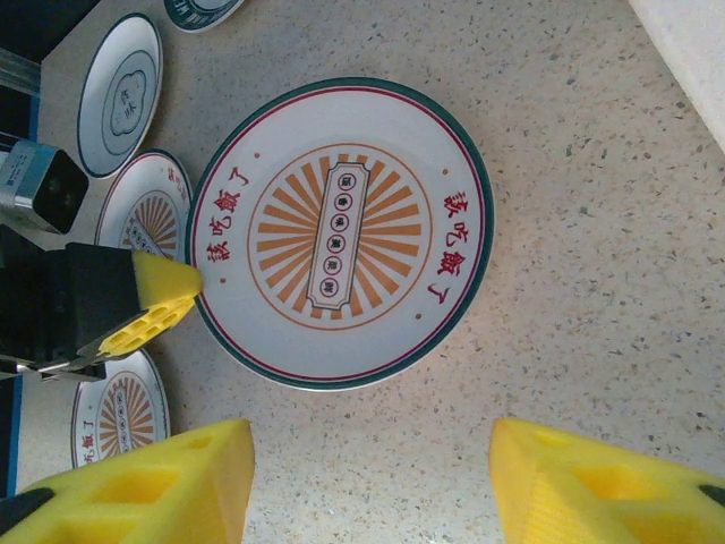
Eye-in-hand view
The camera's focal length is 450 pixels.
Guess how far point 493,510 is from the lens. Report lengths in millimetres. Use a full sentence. In camera coordinates, point 493,510 has a depth of 223 millimetres.
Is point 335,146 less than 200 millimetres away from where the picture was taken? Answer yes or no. no
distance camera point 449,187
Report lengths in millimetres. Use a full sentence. The distance from the camera to point 449,187 is 237 millimetres.
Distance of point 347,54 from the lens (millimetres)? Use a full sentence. The depth of point 347,54 is 311 millimetres.
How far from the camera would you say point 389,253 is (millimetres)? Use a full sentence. Point 389,253 lies at roughly 244 millimetres from the camera.
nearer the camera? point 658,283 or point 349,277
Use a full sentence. Checking point 658,283 against point 349,277, the one with less depth is point 658,283.
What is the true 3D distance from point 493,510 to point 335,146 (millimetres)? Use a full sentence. Measured point to point, point 493,510 and point 335,146 are 218 millimetres apart.
